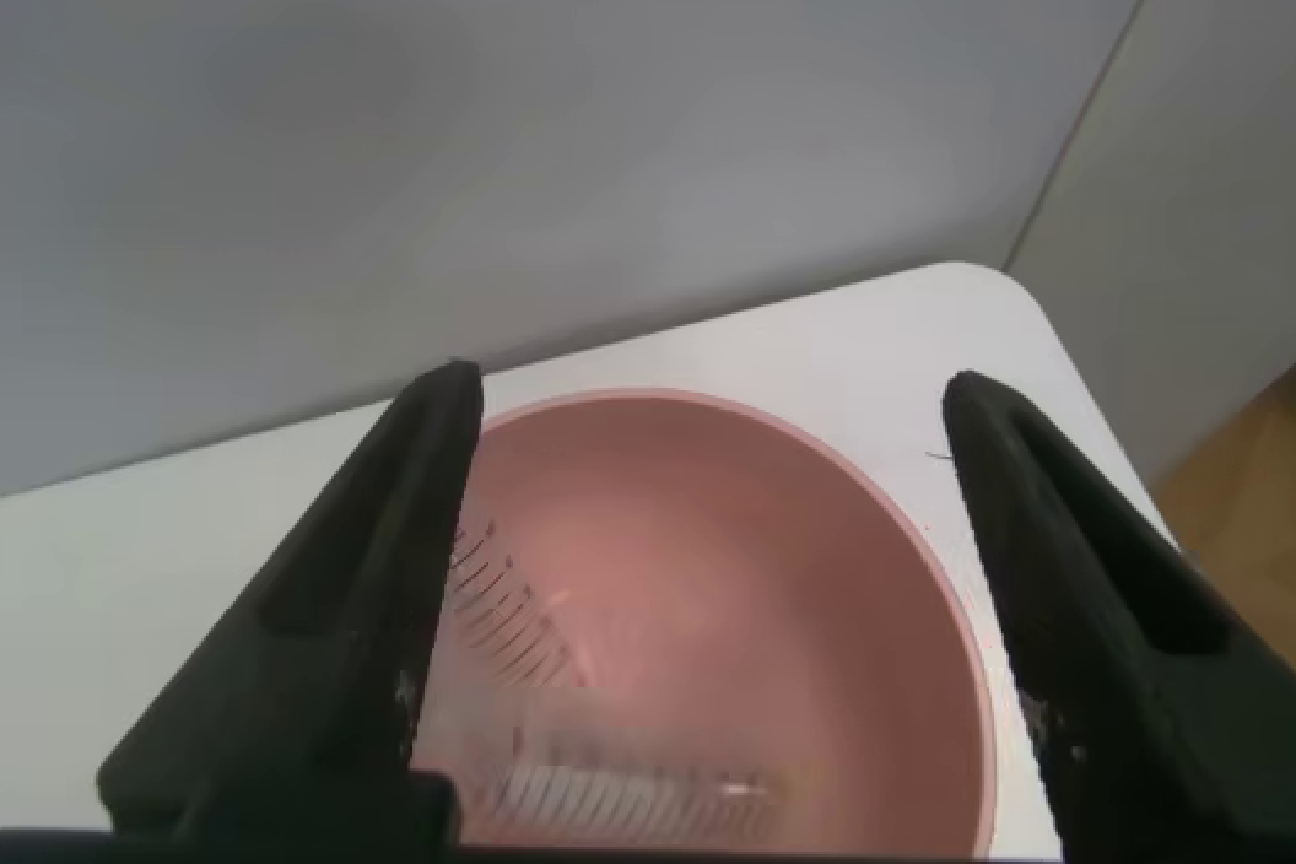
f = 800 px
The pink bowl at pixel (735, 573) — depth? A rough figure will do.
Approximately 22 cm

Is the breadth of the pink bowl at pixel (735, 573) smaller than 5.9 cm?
No

